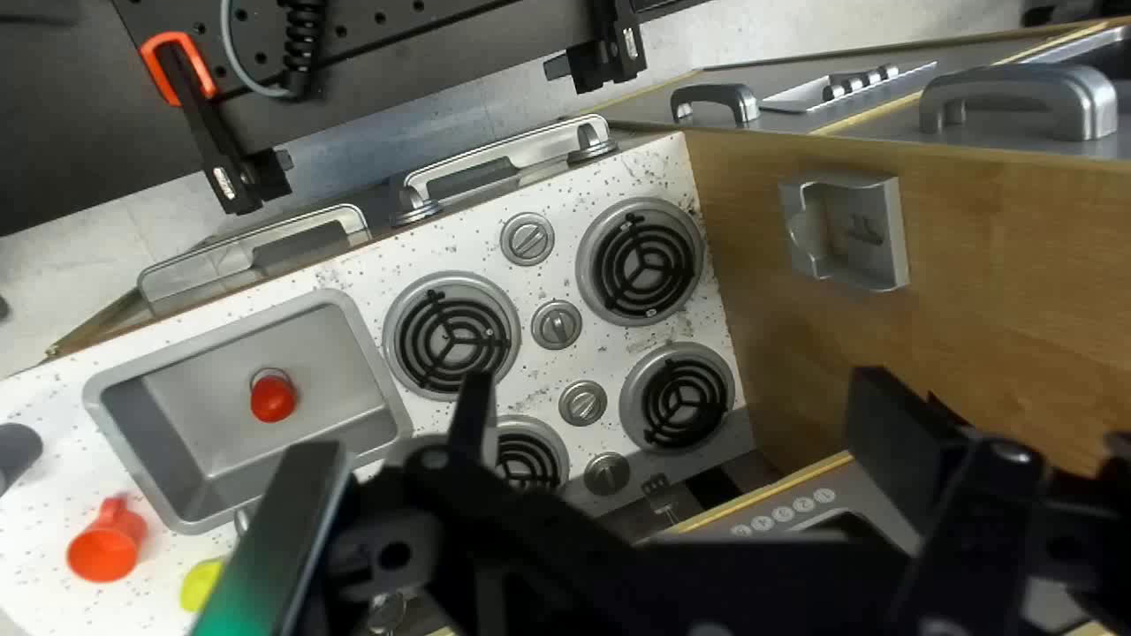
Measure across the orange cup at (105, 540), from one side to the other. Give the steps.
Real size ≈ 5.1 cm
Edge pixels: (88, 526), (135, 564)
Size in pixels = √((135 - 88)² + (564 - 526)²) = 60 px
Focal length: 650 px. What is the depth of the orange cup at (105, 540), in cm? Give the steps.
Depth = focal length · real size / size in pixels = 650 · 5.1 / 60 = 55.2 cm
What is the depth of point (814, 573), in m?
0.088
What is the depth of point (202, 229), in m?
1.068
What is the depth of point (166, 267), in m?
0.675
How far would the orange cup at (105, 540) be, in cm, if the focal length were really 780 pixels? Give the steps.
Depth = focal length · real size / size in pixels = 780 · 5.1 / 60 = 66.3 cm
